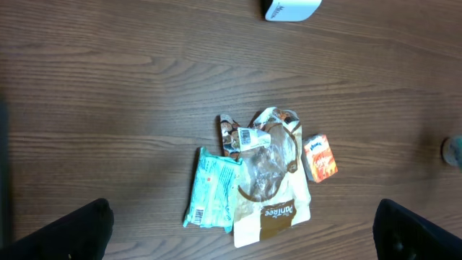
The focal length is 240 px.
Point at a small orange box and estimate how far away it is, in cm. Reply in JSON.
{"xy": [318, 159], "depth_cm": 41.2}
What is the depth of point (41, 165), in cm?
32.1
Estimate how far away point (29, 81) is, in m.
0.318
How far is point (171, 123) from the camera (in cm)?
36.9
